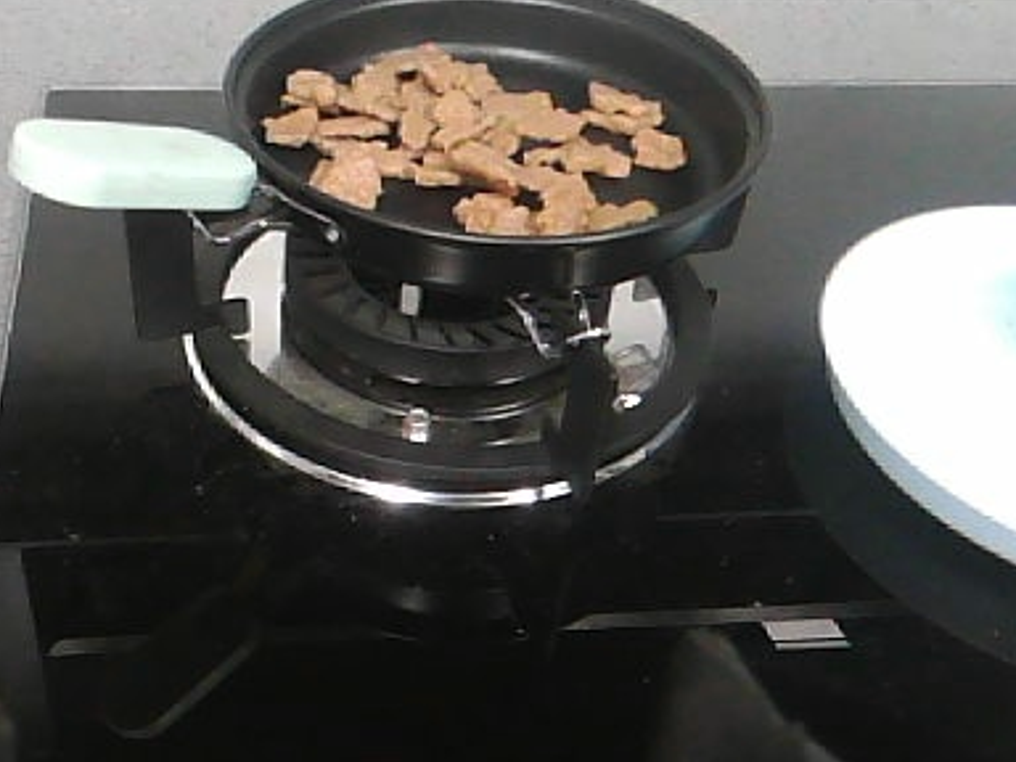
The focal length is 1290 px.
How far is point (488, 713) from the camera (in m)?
0.337
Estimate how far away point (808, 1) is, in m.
0.670
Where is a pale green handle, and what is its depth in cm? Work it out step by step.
Position in the image: (75, 162)
Opposite edges: (9, 159), (254, 174)
Apparent size = sqrt((254 - 9)^2 + (174 - 159)^2) = 245 px
True size: about 6.1 cm
Depth = focal length * true size / apparent size = 1290 * 6.1 / 245 = 32.1 cm
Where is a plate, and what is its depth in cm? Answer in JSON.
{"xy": [1014, 350], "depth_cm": 45.3}
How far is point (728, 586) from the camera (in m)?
0.373
